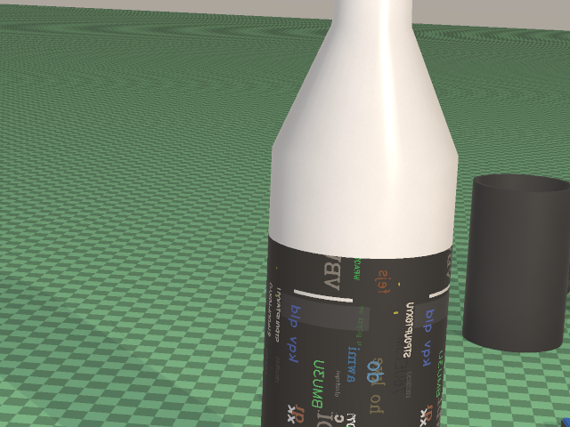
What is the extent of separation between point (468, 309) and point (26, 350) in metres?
0.31

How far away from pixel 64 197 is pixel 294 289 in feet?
2.86

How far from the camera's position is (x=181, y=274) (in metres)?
1.05

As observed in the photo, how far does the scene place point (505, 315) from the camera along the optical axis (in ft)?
2.88

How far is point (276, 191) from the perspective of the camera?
51.3 cm

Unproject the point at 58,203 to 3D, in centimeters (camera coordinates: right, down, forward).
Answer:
(-23.3, -1.1, 131.7)

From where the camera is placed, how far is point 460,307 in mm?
989

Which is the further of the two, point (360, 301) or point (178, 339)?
point (178, 339)

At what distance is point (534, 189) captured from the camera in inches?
36.40

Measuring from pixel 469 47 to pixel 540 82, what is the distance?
1018 millimetres

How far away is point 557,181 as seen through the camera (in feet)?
2.99

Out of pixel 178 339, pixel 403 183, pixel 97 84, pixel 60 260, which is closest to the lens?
pixel 403 183

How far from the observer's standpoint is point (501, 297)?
87.7 centimetres

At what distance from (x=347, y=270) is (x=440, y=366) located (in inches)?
2.53

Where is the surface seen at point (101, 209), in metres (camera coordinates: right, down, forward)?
(-0.185, -0.004, 1.296)

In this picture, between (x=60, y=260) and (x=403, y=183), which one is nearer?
(x=403, y=183)

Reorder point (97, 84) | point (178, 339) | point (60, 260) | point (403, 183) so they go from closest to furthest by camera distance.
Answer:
point (403, 183) → point (178, 339) → point (60, 260) → point (97, 84)

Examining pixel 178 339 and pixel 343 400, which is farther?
pixel 178 339

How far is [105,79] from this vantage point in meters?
2.52

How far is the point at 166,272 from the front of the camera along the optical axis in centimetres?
105.7

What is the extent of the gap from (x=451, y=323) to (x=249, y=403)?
0.772 feet

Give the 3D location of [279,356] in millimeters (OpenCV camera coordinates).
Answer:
(-2, 58, 519)

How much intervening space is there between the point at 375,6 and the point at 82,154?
116.7 centimetres
